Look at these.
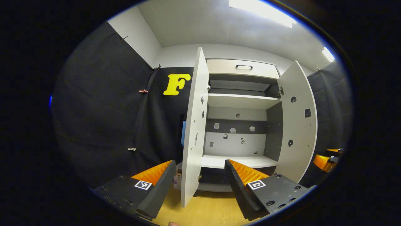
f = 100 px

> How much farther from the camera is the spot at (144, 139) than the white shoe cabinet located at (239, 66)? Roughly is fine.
33cm.
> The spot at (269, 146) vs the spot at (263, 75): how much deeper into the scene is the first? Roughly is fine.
10cm.
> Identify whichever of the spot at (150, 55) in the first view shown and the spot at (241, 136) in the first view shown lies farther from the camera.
The spot at (150, 55) in the first view shown.
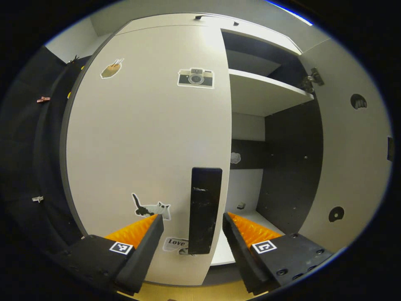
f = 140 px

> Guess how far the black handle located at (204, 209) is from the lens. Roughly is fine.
13cm.
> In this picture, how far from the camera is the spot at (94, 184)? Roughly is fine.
15cm.
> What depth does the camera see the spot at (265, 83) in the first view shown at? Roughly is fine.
56cm.
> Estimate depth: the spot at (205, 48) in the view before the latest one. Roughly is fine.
151cm.
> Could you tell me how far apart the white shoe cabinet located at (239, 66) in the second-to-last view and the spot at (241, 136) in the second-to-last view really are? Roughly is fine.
58cm.
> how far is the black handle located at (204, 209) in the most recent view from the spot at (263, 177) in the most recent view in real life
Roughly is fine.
43cm.
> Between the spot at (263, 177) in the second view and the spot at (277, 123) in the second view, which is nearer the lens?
The spot at (277, 123) in the second view.
